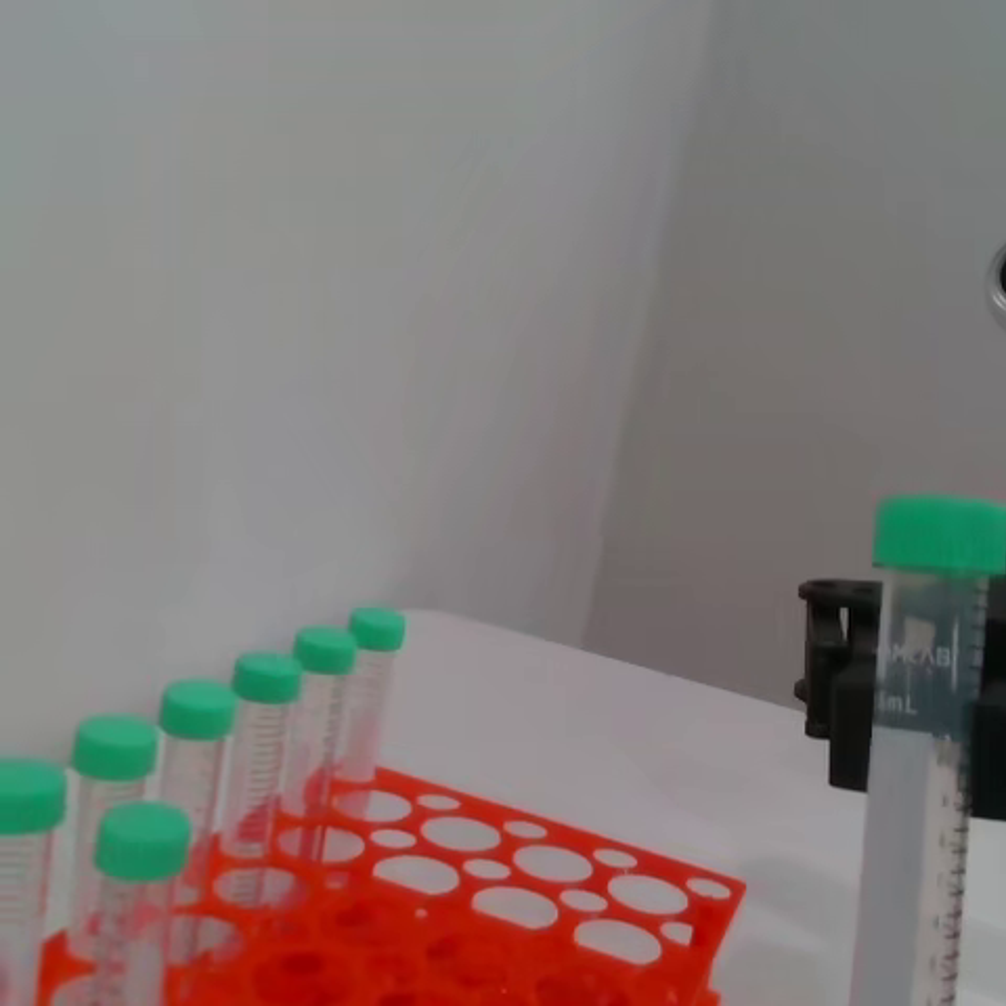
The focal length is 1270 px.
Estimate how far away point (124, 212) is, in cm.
49.9
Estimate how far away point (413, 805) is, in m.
0.477
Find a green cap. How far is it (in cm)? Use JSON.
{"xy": [141, 847], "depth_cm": 29.6}
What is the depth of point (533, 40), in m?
0.771
